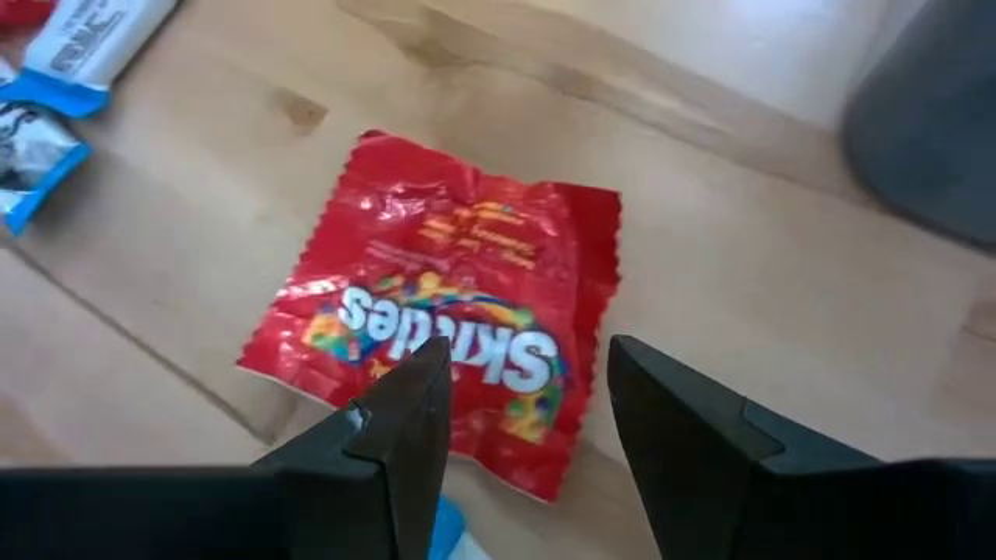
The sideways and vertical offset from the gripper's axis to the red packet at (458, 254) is 0.8 inches to the left and 0.6 inches up.
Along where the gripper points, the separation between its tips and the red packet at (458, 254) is 1.1 inches.
